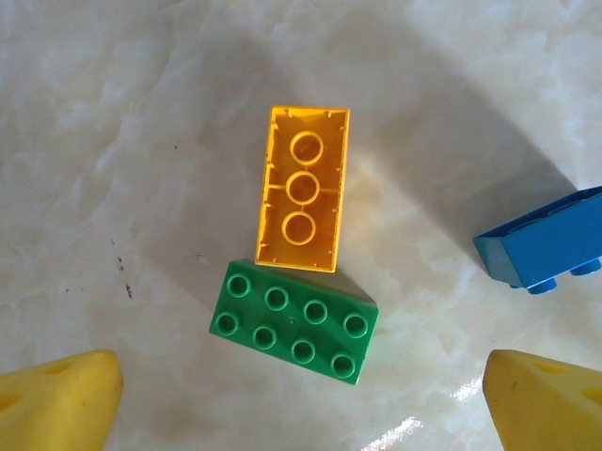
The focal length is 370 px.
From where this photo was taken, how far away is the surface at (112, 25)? About 18.4 cm
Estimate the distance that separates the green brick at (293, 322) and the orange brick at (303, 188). About 5.4 cm
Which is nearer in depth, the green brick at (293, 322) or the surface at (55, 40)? The green brick at (293, 322)
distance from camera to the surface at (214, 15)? About 17.7 cm
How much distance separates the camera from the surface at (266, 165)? About 14.6 cm
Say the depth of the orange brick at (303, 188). About 14.9 cm
